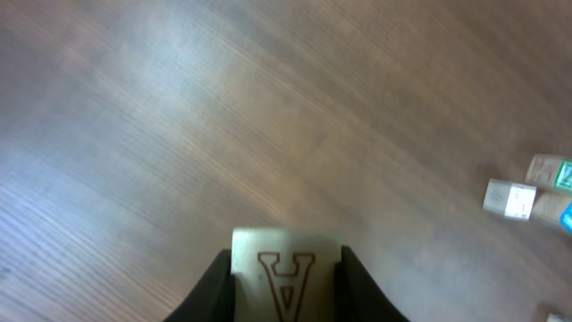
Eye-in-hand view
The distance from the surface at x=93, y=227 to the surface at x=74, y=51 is 0.157 m.
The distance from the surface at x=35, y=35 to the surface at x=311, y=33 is 0.239 m.
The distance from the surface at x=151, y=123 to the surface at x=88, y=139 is 0.056 m.
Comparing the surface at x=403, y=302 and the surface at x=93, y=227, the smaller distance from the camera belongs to the surface at x=93, y=227.
